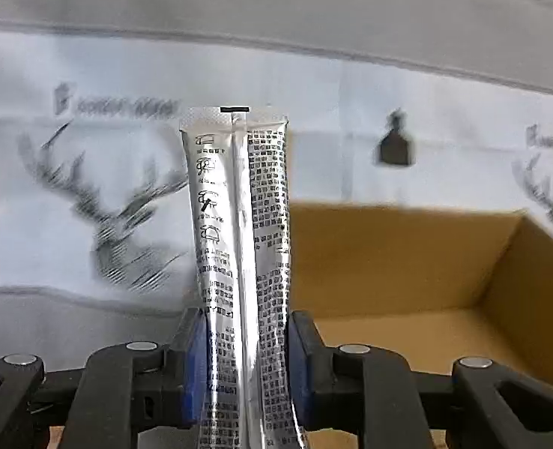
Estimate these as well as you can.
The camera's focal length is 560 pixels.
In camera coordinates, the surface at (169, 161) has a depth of 56.0 cm.
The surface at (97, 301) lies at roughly 41.3 cm from the camera.
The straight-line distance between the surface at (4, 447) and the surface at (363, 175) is 58.1 cm.
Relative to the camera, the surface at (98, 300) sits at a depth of 41.4 cm.
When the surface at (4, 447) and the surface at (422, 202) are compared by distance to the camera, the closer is the surface at (4, 447).
